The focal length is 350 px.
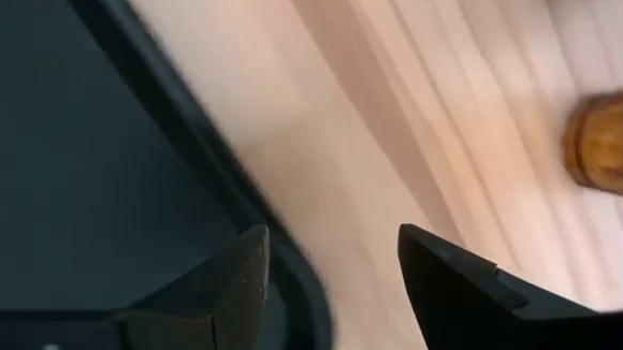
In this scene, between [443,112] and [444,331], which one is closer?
[444,331]

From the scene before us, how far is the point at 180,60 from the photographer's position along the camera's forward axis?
0.164m

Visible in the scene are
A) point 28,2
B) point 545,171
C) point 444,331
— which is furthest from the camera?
point 545,171

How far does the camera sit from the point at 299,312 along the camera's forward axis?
7.18 inches

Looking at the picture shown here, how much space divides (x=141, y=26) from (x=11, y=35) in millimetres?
52

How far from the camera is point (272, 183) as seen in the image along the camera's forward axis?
0.587 ft

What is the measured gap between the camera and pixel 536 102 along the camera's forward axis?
0.720 feet

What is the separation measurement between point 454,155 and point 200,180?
0.144 meters

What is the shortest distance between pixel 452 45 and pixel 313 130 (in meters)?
0.097

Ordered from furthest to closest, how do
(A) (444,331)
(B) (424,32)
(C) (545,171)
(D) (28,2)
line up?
1. (C) (545,171)
2. (B) (424,32)
3. (D) (28,2)
4. (A) (444,331)

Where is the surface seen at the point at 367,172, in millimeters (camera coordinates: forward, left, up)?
(193, -31, 1)

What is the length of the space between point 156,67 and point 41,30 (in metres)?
0.048

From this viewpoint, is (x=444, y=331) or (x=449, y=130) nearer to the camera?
(x=444, y=331)

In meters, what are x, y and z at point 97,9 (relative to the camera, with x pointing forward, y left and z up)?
(0.151, 0.094, 0.073)

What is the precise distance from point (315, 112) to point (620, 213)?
0.751 ft

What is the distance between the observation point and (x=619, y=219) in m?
0.244

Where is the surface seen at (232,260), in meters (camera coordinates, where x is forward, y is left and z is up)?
(0.079, 0.018, -0.019)

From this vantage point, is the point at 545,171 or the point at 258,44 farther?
the point at 545,171

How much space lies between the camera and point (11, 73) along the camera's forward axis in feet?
0.477

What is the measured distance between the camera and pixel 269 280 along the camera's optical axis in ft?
0.583

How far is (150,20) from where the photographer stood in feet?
0.525

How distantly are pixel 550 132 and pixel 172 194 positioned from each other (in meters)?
0.229

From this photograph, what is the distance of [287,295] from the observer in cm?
18.0
